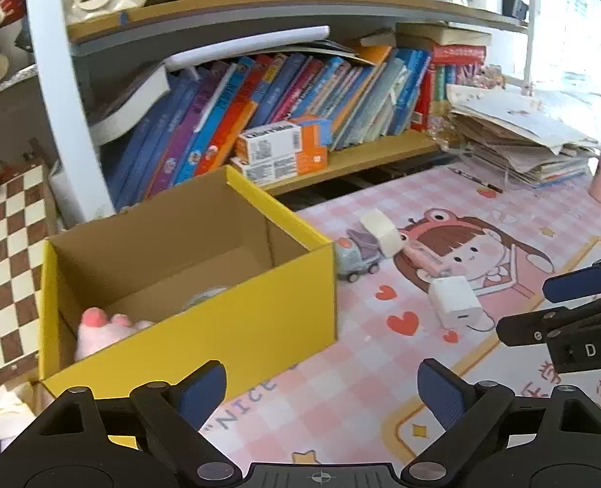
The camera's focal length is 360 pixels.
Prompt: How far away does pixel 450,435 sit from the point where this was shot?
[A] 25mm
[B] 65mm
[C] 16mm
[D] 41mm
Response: [B] 65mm

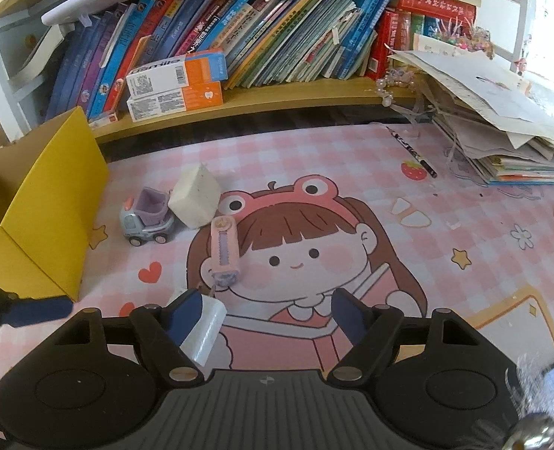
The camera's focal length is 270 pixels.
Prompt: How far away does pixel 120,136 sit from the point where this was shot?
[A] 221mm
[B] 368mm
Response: [B] 368mm

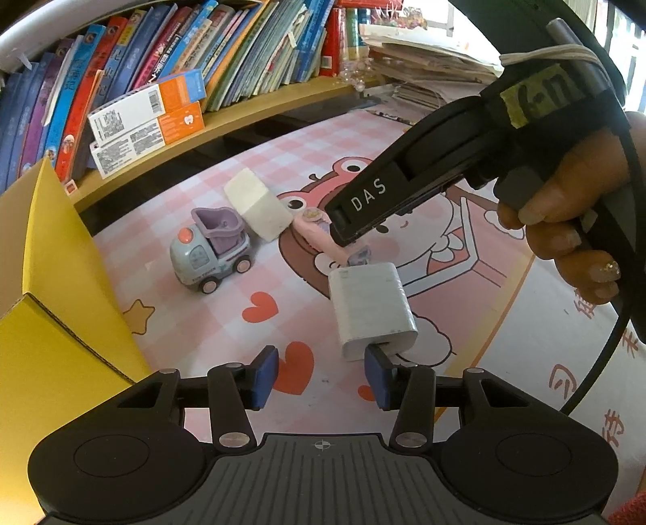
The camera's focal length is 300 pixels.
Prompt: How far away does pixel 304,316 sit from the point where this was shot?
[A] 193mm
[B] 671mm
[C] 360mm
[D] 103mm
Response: [A] 193mm

